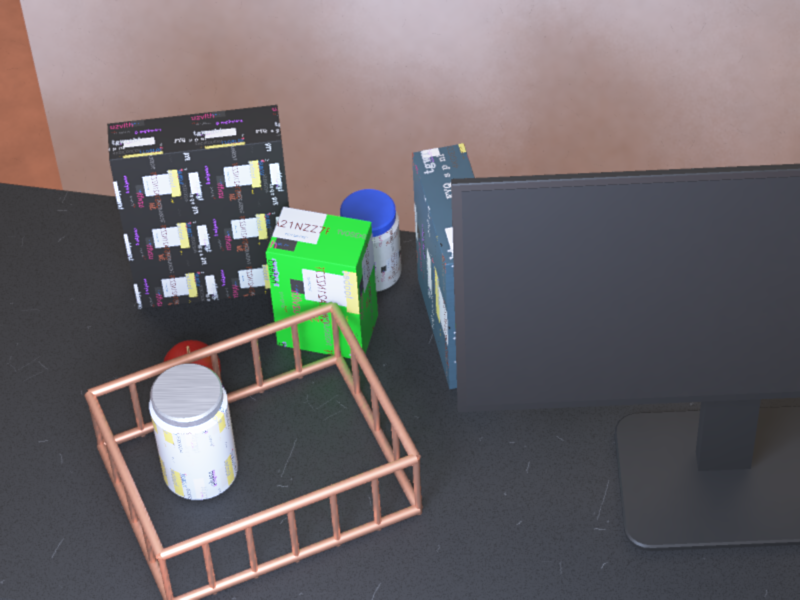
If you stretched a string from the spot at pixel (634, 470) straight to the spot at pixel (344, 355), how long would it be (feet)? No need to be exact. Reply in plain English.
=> Approximately 1ft.
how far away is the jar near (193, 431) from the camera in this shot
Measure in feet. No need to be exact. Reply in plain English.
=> Depth: 8ft.
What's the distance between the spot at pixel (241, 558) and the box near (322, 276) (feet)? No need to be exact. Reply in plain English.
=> Roughly 1ft.
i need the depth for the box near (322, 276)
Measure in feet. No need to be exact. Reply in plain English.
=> Maybe 8ft.
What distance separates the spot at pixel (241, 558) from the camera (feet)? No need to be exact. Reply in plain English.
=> The spot at pixel (241, 558) sits about 8ft away.
